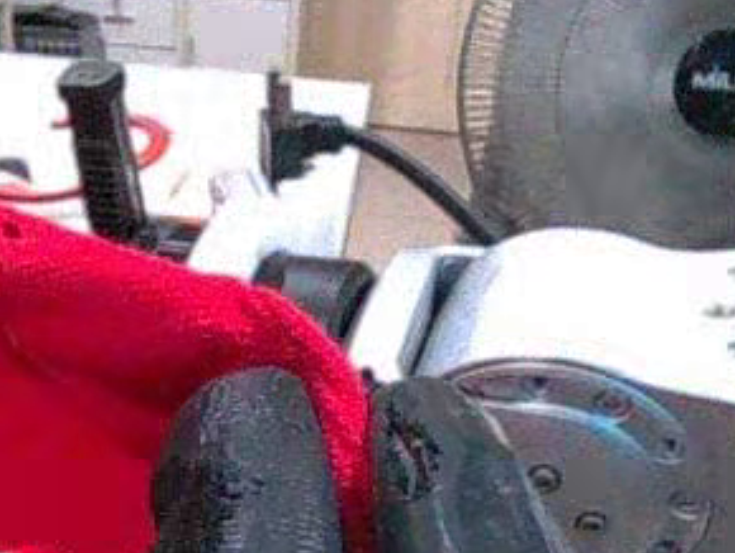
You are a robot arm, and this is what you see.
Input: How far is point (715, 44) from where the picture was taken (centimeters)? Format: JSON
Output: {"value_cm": 68.8}
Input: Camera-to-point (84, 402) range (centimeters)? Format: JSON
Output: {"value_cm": 11.8}
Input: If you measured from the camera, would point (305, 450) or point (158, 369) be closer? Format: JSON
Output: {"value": "point (305, 450)"}
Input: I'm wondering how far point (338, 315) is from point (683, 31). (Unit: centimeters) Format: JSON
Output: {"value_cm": 53.7}
